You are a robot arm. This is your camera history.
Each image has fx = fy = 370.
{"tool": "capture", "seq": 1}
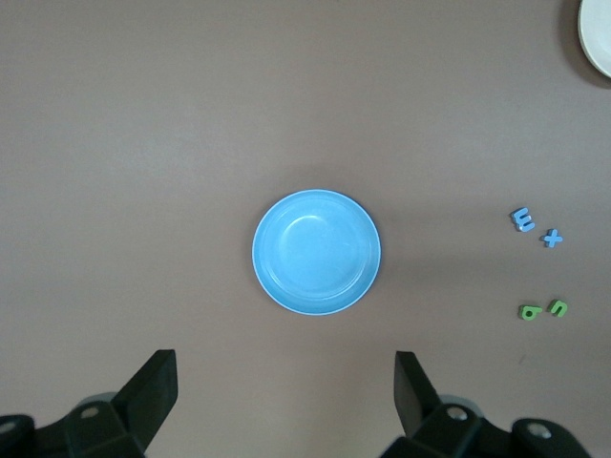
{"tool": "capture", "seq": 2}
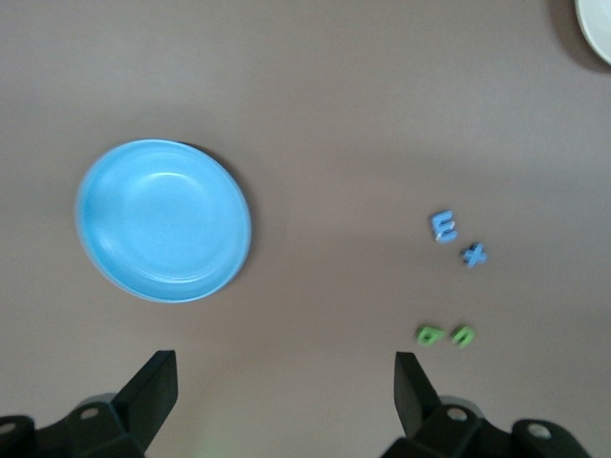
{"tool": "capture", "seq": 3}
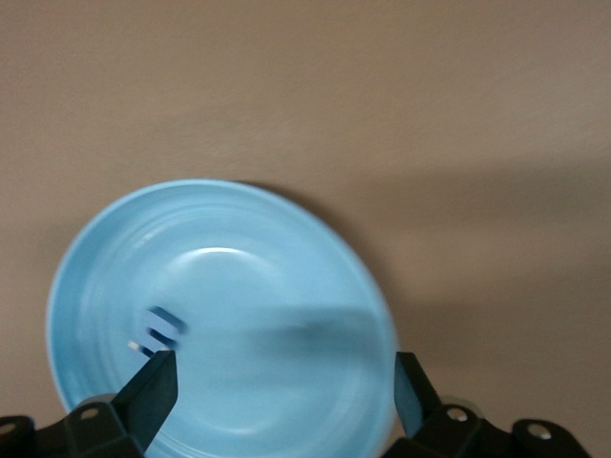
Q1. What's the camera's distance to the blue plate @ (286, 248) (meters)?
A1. 0.203 metres

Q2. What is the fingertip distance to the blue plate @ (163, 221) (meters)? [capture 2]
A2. 0.339 metres

